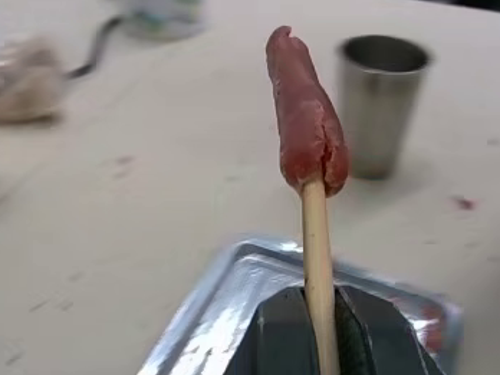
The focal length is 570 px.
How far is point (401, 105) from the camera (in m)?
0.370
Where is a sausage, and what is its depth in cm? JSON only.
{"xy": [313, 148], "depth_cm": 11.4}
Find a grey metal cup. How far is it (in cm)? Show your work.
Pixel: (371, 95)
Opposite edges: (381, 178), (385, 37)
Size in the image = √((385 - 381)² + (178 - 37)²) = 141 px
Real size ≈ 9.8 cm
Distance = focal length · real size / size in the image = 570 · 9.8 / 141 = 39.6 cm
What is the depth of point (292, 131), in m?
0.121
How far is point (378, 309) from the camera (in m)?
0.083
